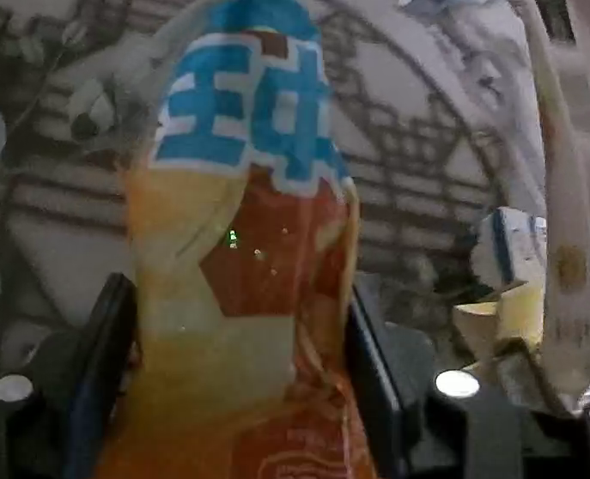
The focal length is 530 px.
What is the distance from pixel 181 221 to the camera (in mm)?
81

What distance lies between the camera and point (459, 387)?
0.083 m

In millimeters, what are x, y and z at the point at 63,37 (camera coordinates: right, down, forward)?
(-134, -115, 269)

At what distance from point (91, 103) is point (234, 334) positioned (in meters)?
0.220

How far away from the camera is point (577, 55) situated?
0.483ft

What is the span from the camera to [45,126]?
24.2 centimetres

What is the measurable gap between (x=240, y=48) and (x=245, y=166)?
20mm

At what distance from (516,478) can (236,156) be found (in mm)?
63

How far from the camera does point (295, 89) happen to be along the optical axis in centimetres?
8.7

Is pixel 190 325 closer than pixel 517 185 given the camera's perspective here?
Yes

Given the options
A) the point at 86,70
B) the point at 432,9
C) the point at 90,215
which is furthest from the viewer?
the point at 432,9

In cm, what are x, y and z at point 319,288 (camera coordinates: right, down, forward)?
(0.4, 0.9, 9.1)

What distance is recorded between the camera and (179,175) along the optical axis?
3.17 inches

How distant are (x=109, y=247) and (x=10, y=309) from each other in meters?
0.055

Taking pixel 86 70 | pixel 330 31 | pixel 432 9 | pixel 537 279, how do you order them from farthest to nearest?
pixel 432 9 > pixel 330 31 > pixel 537 279 > pixel 86 70

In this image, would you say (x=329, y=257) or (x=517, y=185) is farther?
(x=517, y=185)

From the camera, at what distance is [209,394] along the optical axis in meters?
0.085

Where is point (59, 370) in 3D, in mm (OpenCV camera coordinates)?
(-38, 23, 80)

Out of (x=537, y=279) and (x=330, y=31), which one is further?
(x=330, y=31)

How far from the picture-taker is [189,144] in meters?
0.081

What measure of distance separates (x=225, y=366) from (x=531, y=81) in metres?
0.513

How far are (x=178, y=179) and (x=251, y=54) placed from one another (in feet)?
0.080

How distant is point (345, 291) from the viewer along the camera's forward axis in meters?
0.099
